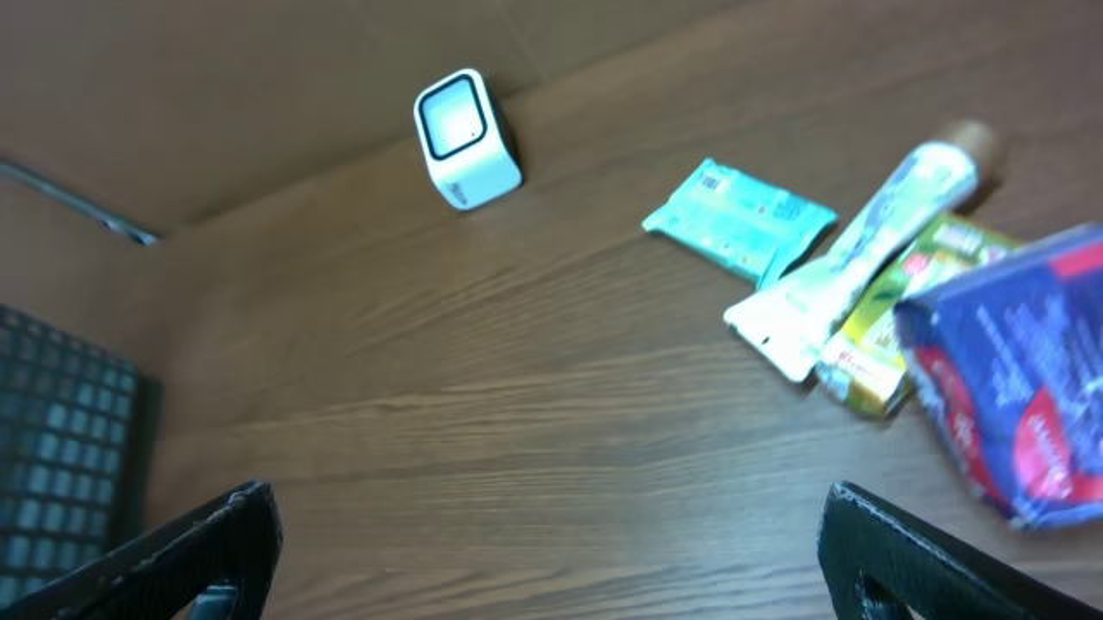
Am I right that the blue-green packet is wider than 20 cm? no
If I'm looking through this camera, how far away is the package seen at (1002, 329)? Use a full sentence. Looking through the camera, the package seen at (1002, 329) is about 28.8 cm away.
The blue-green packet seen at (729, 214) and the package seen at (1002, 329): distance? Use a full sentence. The blue-green packet seen at (729, 214) and the package seen at (1002, 329) are 21.5 cm apart.
